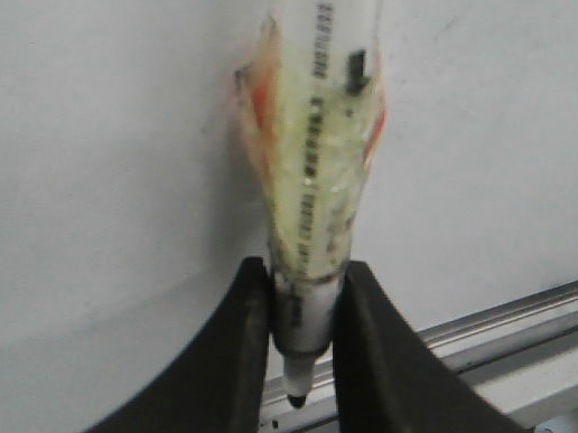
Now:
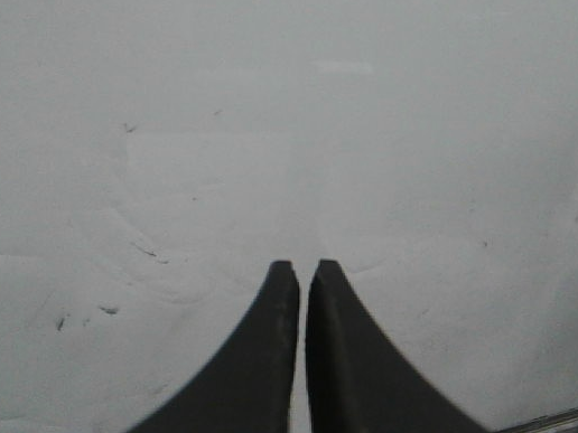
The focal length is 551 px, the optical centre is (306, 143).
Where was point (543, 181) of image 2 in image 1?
out of view
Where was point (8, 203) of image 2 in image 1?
out of view
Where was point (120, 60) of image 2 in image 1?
out of view
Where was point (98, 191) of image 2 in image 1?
out of view
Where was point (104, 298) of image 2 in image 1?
out of view
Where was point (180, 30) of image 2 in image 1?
out of view
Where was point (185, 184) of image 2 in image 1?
out of view
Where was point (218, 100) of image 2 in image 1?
out of view
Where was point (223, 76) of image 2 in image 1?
out of view
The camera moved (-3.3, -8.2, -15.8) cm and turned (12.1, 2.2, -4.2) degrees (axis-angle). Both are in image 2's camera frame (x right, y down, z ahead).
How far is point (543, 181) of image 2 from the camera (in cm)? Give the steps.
Match in image 1: out of view, so can't triangulate
Depth by eye ≈ 27.4 cm
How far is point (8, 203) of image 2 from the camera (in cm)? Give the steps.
Match in image 1: out of view, so can't triangulate
Depth by eye ≈ 19.2 cm
